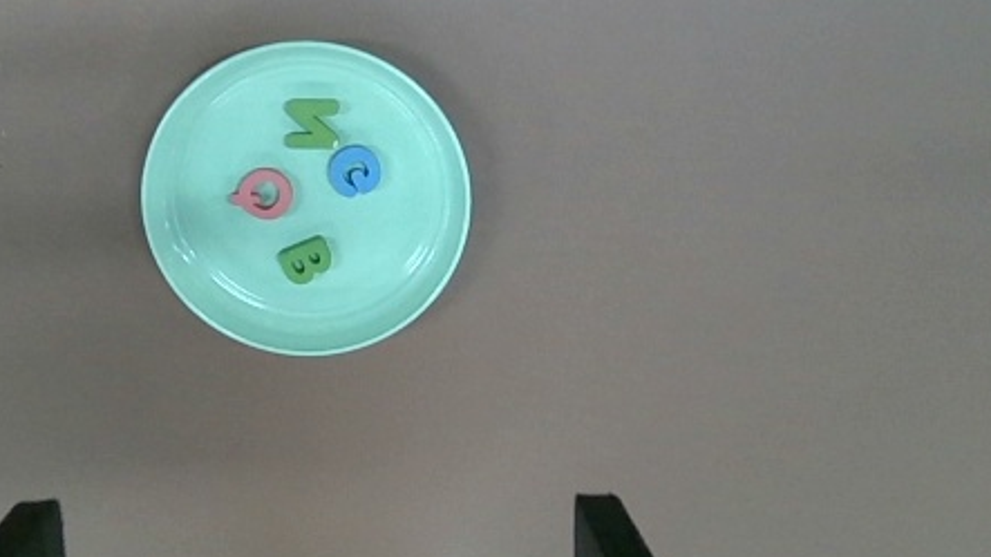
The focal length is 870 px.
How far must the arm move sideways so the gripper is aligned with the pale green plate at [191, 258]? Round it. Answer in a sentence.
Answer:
The left-right offset of the pale green plate with respect to the end effector is 0.10 m left.
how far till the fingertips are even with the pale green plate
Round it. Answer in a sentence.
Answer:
The gripper's remaining advance to be level with the pale green plate is 0.38 m.
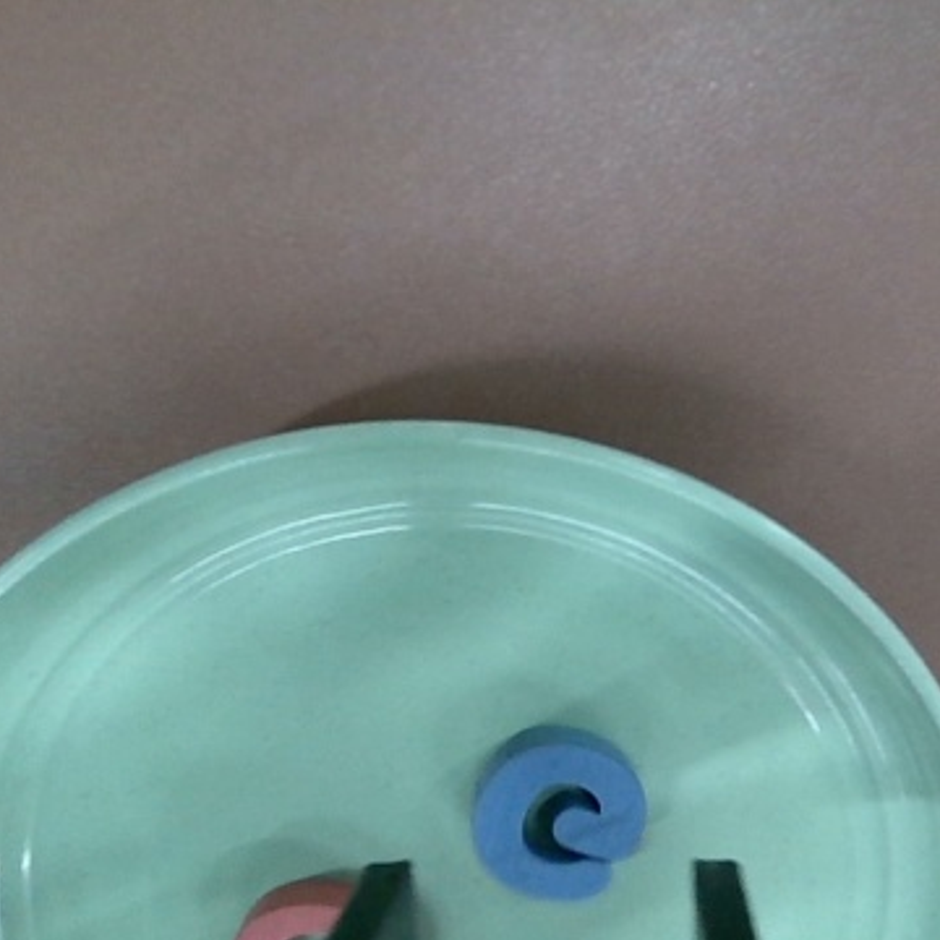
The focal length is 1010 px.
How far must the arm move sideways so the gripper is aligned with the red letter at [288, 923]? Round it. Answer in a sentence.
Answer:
The left-right offset of the red letter at [288, 923] with respect to the end effector is 0.05 m left.
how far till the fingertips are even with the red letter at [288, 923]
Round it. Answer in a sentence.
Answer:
The gripper's remaining advance to be level with the red letter at [288, 923] is 0.02 m.
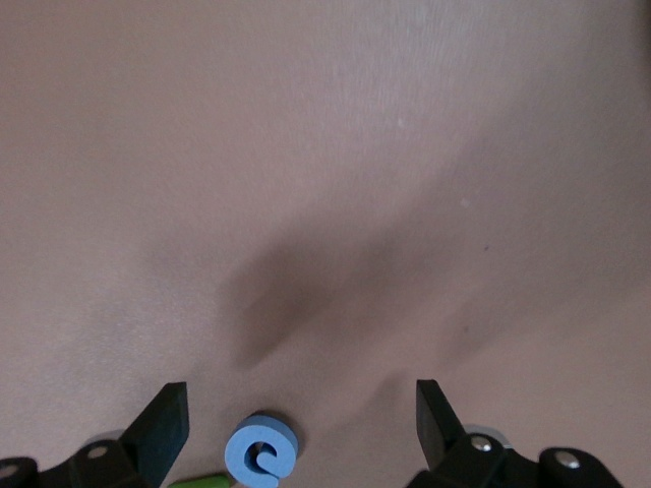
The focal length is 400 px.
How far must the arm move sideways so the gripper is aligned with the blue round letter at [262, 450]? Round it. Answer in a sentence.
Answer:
The left-right offset of the blue round letter at [262, 450] with respect to the end effector is 0.02 m left.
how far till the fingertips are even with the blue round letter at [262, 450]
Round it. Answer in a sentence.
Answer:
The gripper's remaining advance to be level with the blue round letter at [262, 450] is 0.01 m.
